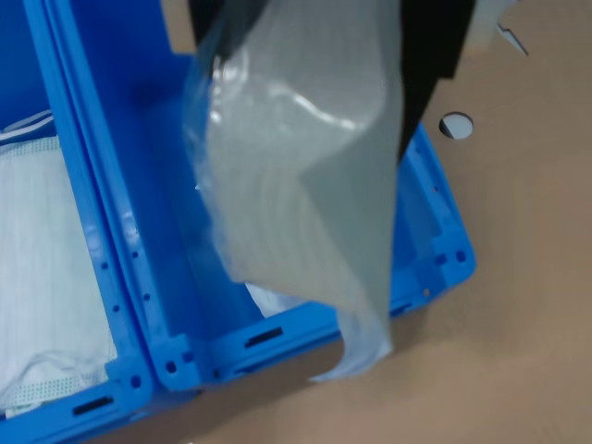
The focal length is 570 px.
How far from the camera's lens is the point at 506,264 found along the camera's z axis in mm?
368

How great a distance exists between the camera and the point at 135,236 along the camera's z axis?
25.9cm

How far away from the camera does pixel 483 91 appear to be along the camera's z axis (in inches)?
17.19

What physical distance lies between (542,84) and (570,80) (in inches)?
0.82

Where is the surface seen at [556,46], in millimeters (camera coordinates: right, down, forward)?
(201, -136, 450)

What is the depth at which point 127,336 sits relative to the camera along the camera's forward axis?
245 millimetres

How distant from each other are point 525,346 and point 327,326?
0.128 meters

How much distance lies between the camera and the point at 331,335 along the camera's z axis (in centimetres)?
30.9

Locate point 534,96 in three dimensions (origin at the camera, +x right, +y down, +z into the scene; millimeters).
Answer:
(175, -93, 429)

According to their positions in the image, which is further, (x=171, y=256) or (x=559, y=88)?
(x=559, y=88)

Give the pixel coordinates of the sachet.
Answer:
(305, 185)

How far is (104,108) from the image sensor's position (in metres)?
0.280

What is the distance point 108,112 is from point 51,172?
0.112 metres

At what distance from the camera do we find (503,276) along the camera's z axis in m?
0.364

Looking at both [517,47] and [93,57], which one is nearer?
[93,57]

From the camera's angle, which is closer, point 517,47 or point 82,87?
point 82,87

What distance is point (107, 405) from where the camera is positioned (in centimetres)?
29.1

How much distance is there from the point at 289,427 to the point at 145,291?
0.135 metres
